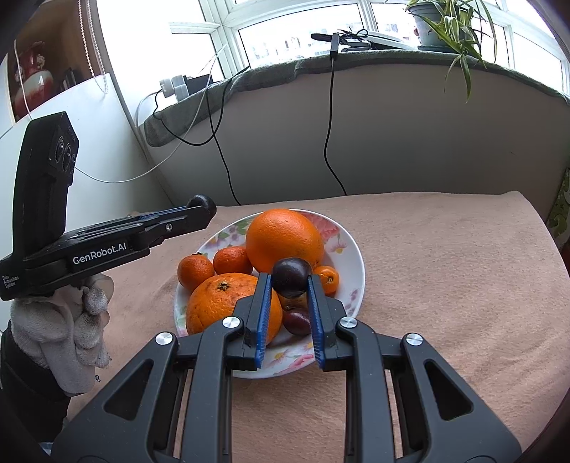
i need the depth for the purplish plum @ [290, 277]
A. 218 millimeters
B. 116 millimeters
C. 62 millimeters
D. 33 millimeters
B.
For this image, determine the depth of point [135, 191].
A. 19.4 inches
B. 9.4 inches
A.
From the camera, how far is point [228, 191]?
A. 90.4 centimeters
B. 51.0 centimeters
B.
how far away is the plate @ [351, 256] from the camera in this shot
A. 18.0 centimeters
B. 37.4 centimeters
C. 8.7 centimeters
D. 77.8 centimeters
A.
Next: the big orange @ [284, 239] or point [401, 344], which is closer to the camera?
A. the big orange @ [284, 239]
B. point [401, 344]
B.
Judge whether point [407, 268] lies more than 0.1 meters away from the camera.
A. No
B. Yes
B.
